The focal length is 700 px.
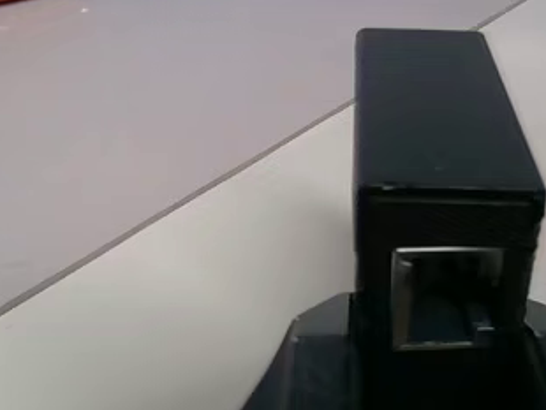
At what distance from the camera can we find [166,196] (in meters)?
0.180

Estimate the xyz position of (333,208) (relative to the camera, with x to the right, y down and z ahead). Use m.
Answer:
(0.015, 0.001, 0.165)

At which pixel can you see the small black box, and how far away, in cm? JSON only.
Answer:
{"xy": [439, 201], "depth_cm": 7.0}

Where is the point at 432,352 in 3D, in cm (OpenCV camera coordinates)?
(1.8, 1.7, 7.6)

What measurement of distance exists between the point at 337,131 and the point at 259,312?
2.82 inches

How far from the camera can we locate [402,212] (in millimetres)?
71

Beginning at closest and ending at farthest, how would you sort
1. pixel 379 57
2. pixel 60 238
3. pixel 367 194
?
pixel 367 194, pixel 379 57, pixel 60 238

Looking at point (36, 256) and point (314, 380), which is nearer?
point (314, 380)

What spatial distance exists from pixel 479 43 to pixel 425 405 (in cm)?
5.5

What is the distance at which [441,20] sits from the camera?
24.4 centimetres

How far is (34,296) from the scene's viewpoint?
15.6 cm

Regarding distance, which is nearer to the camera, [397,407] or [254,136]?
[397,407]

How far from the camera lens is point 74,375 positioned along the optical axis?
0.437 feet

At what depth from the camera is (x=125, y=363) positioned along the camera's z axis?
5.25 inches

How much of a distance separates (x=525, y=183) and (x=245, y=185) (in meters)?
0.113

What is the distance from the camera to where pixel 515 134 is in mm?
78

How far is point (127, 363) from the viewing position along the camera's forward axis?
13.3 centimetres

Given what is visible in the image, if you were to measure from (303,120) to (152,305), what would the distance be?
0.257 feet
